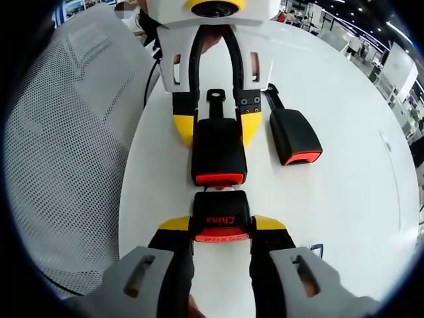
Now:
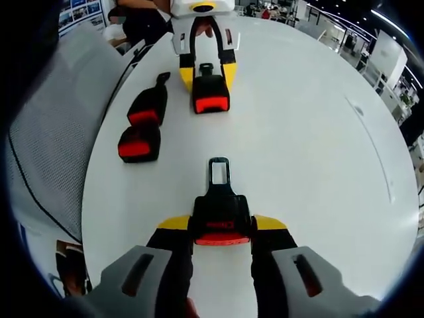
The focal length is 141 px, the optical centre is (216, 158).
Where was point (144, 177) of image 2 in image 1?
[224, 250]
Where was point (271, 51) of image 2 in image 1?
[318, 74]
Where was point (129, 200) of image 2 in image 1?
[205, 275]
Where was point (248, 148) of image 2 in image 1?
[323, 208]
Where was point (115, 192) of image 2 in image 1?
hidden
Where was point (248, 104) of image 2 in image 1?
hidden
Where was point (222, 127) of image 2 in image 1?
[304, 184]
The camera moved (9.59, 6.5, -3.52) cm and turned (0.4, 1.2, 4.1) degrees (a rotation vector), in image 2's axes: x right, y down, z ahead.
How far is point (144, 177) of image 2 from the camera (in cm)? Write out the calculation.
Match in image 1: (224, 250)
Lens distortion: too large to triangulate
Depth by eye ≈ 14.8 cm
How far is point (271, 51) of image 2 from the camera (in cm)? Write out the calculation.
Match in image 1: (318, 74)
Lens distortion: too large to triangulate
Depth by eye ≈ 30.0 cm
